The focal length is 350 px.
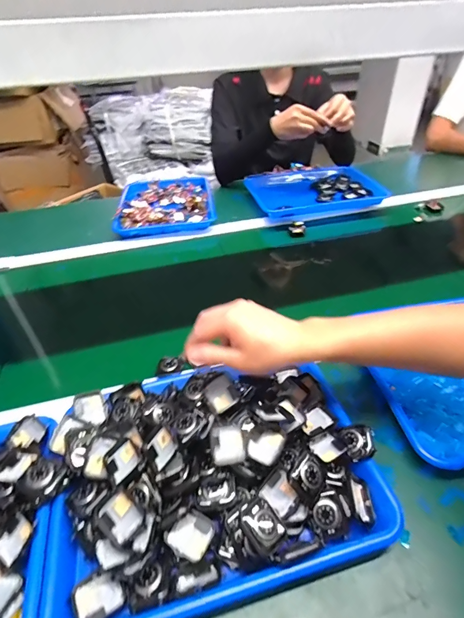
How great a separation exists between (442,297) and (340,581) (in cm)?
50.3

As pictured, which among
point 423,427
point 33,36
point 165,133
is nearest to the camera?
point 33,36

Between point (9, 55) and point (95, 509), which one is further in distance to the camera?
point (95, 509)

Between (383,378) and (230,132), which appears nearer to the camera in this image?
(383,378)

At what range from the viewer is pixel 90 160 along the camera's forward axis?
1.58 m

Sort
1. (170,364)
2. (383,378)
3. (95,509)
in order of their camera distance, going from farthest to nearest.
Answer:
(170,364) → (383,378) → (95,509)

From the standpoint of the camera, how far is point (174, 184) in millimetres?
1019

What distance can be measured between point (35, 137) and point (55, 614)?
177.7 cm

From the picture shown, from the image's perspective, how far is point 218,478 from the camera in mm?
353

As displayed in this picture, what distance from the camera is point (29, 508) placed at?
1.125 feet

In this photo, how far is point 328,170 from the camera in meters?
1.01

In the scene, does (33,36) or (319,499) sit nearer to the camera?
(33,36)

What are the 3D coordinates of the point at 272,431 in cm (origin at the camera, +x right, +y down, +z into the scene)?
(4.4, 13.4, 38.4)

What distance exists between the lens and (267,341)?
1.197 feet

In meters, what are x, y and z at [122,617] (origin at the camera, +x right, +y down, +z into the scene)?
(-0.091, 0.256, 0.293)

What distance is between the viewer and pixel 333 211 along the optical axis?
0.86 metres

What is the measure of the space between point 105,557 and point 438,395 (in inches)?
16.62

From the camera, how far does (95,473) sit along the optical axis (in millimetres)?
364

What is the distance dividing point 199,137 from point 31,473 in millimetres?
1407

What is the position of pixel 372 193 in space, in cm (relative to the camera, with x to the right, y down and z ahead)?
(36.2, -29.7, 90.7)

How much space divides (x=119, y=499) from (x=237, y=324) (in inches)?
8.08

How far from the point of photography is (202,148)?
4.737 feet

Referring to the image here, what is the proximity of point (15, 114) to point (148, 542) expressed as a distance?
5.845 feet
